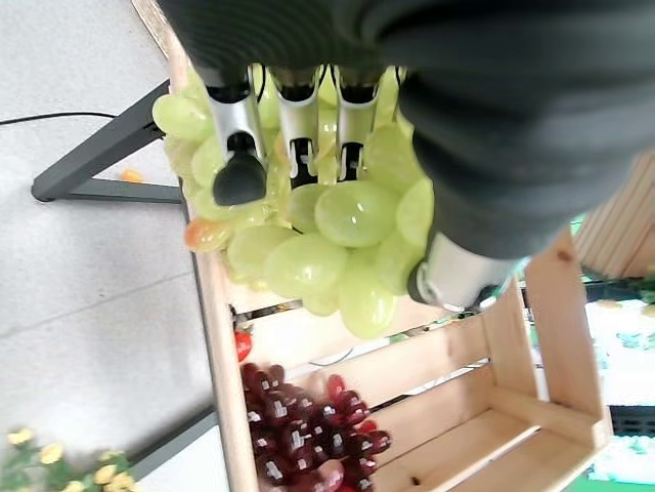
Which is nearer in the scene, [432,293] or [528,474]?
[432,293]

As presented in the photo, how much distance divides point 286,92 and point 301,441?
0.27 metres

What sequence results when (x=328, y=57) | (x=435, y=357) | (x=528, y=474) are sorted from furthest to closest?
1. (x=435, y=357)
2. (x=528, y=474)
3. (x=328, y=57)

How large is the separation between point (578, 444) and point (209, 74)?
1.551 ft

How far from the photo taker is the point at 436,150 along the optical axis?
64mm

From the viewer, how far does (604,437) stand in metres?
0.34

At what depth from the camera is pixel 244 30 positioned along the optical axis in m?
0.07

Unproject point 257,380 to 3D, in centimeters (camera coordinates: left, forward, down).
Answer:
(7.7, 32.2, 11.7)

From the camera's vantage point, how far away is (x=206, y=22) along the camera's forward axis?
0.07 m

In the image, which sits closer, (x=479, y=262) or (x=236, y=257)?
(x=479, y=262)

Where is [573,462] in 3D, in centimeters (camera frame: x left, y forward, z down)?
(-24.7, 33.1, 20.5)

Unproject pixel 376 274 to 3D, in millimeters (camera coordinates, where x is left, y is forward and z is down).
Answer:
(-15, 113, 3)

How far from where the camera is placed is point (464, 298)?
8.9cm

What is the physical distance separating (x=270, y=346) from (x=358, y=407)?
118 millimetres

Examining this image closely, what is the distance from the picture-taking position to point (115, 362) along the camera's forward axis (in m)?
0.67

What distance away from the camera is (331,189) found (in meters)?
0.12

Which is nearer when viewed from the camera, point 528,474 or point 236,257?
point 236,257

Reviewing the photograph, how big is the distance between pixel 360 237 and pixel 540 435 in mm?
411

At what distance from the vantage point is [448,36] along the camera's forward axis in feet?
0.15

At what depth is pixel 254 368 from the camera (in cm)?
34.8

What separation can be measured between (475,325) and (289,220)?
407 mm

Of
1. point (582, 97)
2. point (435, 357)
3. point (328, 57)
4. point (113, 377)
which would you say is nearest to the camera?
point (582, 97)
